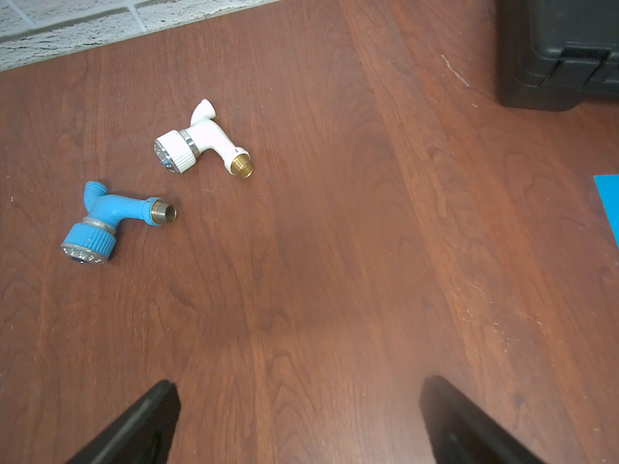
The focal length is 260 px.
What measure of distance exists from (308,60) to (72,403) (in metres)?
0.420

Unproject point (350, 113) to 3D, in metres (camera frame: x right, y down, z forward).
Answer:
(0.046, -0.127, 0.304)

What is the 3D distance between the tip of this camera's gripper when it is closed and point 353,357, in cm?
14.6

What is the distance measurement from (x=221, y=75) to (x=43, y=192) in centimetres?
25.0

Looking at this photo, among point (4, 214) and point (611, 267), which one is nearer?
point (611, 267)

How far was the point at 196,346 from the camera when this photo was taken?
0.771ft

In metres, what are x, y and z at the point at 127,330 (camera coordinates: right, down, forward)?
(-0.174, 0.088, 0.243)

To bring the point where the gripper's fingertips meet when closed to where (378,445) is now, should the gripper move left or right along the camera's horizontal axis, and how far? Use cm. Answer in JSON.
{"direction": "right", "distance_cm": 5.7}

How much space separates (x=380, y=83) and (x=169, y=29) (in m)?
0.304

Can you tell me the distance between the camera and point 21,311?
257 mm

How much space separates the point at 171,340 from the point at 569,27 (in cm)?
45.3

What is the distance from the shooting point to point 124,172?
0.300m

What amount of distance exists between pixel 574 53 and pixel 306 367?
35.2cm

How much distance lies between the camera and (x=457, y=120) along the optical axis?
0.292 m

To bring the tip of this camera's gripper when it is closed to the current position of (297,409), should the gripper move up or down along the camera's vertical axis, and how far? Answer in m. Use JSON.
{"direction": "down", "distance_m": 0.086}

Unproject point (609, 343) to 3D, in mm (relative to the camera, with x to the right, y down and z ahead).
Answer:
(248, 86, 219)

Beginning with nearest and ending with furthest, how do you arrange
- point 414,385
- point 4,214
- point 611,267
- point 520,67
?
point 414,385 < point 611,267 < point 520,67 < point 4,214

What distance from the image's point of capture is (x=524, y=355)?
0.219 m

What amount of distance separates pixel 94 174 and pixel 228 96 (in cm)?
18.0

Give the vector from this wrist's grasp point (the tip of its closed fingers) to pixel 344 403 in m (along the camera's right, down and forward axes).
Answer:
(0.031, 0.081, 0.120)

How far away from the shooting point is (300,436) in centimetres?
20.8

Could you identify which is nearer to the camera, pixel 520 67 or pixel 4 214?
pixel 520 67

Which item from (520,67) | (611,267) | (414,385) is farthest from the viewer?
(520,67)

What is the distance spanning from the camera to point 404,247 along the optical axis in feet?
0.828

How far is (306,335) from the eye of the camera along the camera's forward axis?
232 millimetres

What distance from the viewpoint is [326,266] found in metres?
0.250
